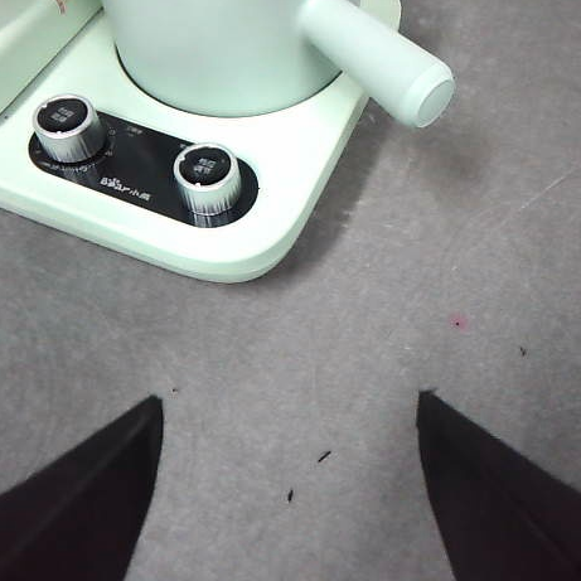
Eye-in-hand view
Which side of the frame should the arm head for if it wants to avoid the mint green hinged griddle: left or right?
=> right
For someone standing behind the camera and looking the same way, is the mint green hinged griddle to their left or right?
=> left
